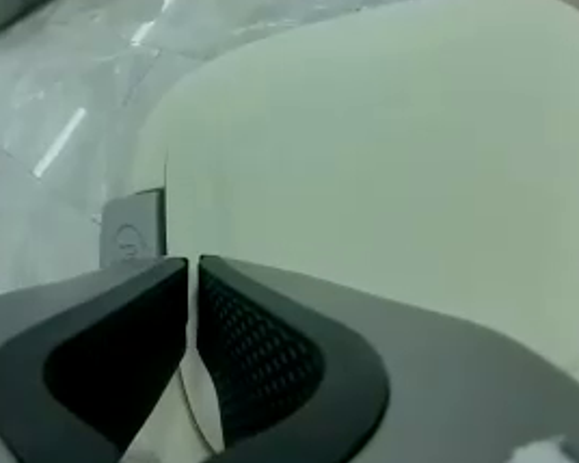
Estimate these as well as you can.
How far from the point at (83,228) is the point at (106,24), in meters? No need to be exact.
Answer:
approx. 0.56 meters
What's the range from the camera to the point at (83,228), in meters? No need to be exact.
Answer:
approx. 0.54 meters
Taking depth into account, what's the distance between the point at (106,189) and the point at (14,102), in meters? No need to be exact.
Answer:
approx. 0.44 meters
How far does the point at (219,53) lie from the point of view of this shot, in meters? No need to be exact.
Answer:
approx. 0.60 meters
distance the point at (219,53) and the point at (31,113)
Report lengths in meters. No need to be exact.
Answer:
approx. 0.50 meters
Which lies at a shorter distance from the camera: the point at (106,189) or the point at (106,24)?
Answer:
the point at (106,189)
